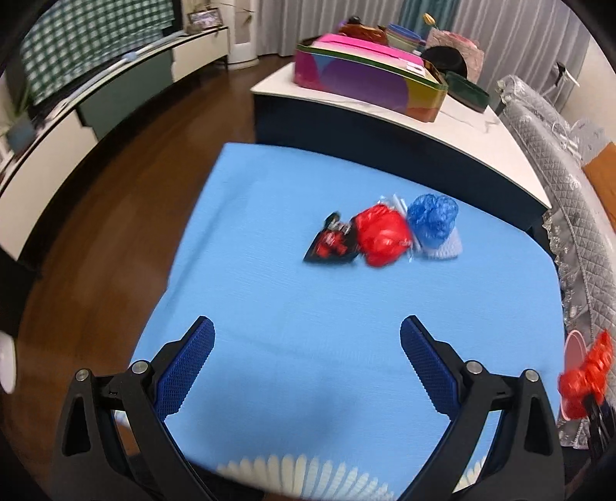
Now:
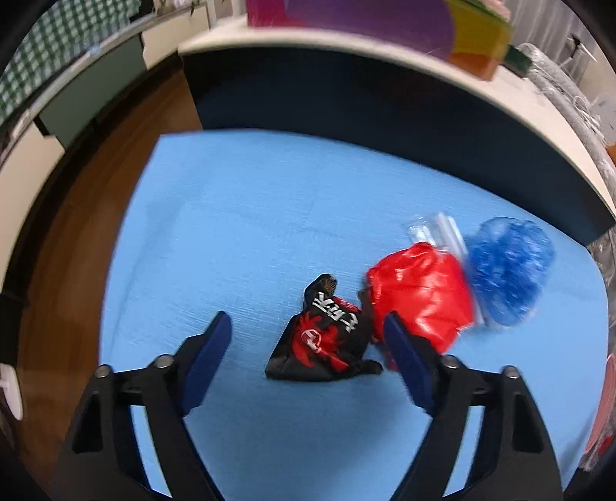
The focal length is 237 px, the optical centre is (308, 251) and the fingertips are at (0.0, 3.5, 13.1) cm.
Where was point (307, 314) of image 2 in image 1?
[326, 230]
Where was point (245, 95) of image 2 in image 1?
[289, 126]
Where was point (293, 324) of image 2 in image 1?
[318, 235]
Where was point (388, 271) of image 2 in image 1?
[365, 215]
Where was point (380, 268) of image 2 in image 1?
[361, 214]
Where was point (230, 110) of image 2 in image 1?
[278, 133]
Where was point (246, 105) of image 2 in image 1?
[289, 132]
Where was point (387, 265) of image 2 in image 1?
[364, 213]
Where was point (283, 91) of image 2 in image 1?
[313, 127]
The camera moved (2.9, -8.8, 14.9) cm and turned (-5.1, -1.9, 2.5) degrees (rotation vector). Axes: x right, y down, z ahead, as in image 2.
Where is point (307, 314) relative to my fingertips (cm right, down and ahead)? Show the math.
Match in image 1: (326, 230)
Lens distortion: small
Corrected for the turn = (326, 230) rotated by (5.1, 1.9, -2.5) degrees = (333, 207)
Shift in y = 207 - 314 = -107 px
Pixels from centre = 207 - 251 = -44 px
Depth = (focal length · move down - pixels from centre · move ahead) / shift = (237 · (-8.8) - (-44) · 14.9) / (-107) = (-2085.6 - (-655.6)) / (-107) = -1430 / (-107) = 13.4 cm
Right of the camera = (x - centre x) · depth / focal length = (307 - 308) · 13.4 / 237 = -0.1 cm
Down from the camera = (y - centre y) · depth / focal length = (314 - 251) · 13.4 / 237 = 3.6 cm
Offset = (right, down, depth) - fingertips = (-0.1, 3.6, 13.4) - (0.0, 3.5, 13.1) = (-0.1, 0.1, 0.3) cm
Between the fingers? yes
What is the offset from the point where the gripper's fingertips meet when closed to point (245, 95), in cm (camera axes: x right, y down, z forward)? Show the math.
Match in image 1: (289, 126)
Lens distortion: too large to triangulate
Depth ≈ 18.0 cm
Right of the camera ≈ -5.8 cm
Down from the camera ≈ -14.5 cm
Offset = (right, down, depth) - fingertips = (-5.8, -14.5, 18.0) - (0.0, 3.5, 13.1) = (-5.8, -18.0, 4.9) cm
Between the fingers? no
